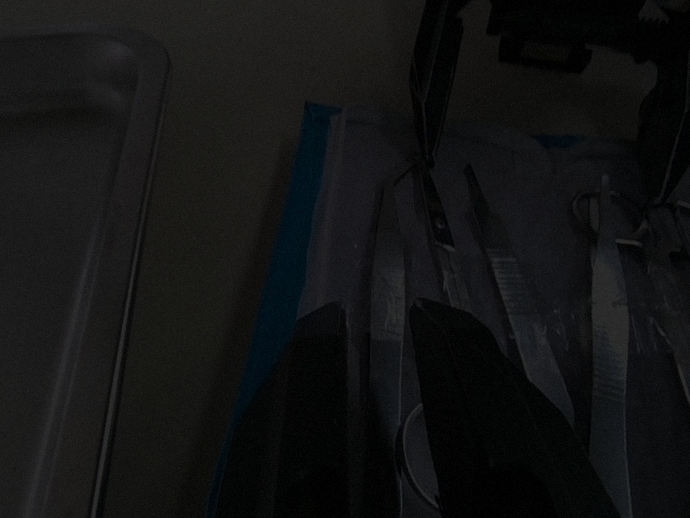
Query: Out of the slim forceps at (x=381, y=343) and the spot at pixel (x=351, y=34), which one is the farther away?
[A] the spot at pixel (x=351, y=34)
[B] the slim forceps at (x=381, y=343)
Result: [A]
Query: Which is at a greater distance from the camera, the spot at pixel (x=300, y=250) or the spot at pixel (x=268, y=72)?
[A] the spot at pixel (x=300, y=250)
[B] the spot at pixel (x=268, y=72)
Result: [B]
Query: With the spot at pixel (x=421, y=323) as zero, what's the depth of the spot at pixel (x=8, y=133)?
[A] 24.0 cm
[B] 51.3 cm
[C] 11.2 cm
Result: [C]
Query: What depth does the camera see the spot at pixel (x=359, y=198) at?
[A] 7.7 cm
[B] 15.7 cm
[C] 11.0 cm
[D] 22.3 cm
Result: [B]
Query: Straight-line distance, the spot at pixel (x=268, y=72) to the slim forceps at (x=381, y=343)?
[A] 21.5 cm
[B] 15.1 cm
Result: [B]
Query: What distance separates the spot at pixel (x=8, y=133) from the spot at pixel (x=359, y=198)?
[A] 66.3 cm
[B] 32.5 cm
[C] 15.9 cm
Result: [C]
